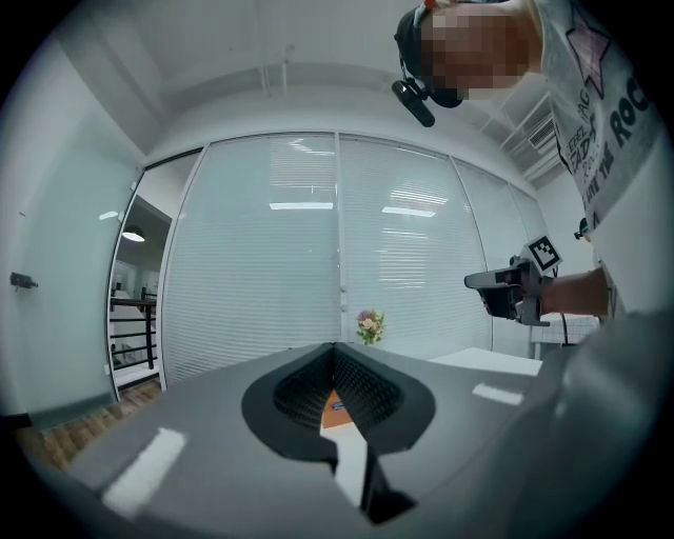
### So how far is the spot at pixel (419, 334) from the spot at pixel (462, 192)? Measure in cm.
124.1 cm

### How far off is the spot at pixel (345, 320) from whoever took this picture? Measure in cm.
76.3 cm

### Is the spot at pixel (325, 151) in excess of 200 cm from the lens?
No

